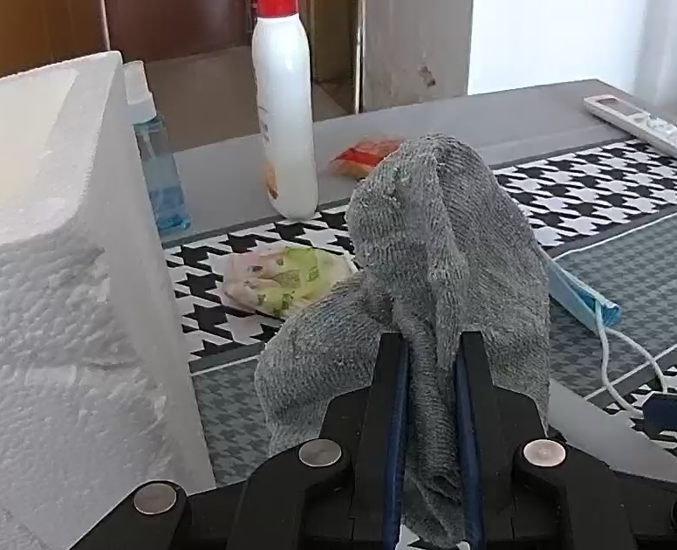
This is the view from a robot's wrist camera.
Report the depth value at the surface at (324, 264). 30.2 cm
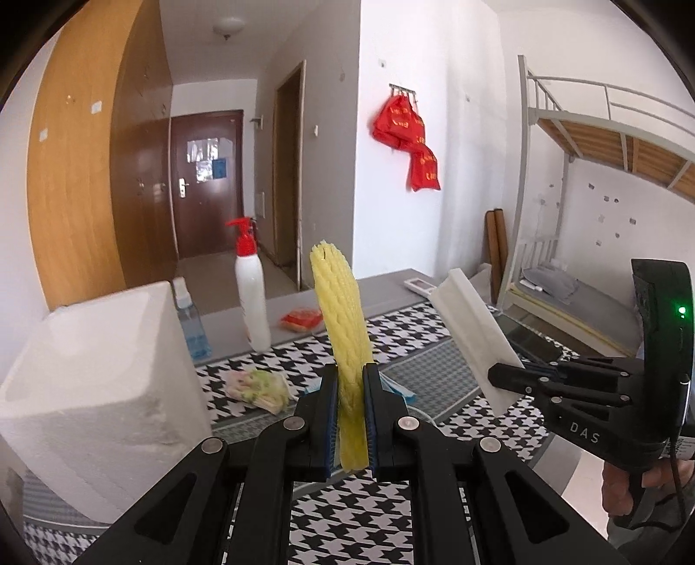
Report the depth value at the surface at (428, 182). 146.6 cm
